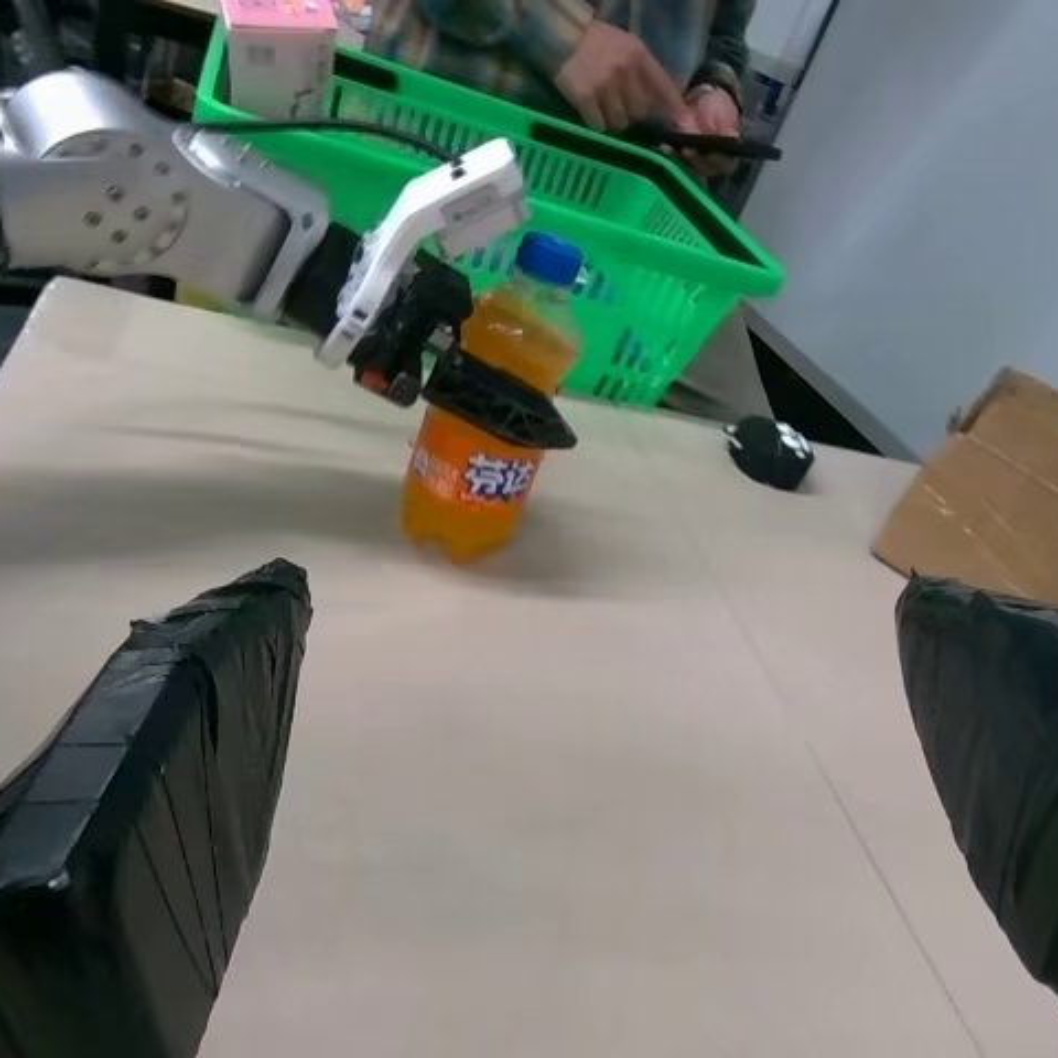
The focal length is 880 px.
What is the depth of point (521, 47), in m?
0.847
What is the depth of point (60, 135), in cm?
29.2
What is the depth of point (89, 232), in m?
0.317
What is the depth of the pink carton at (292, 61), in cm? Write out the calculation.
Real span ≈ 6.0 cm
Edge pixels: (228, 61), (333, 61)
Span in pixels = 333 - 228 = 105 px
Depth = focal length · real span / span in pixels = 880 · 6.0 / 105 = 50.3 cm
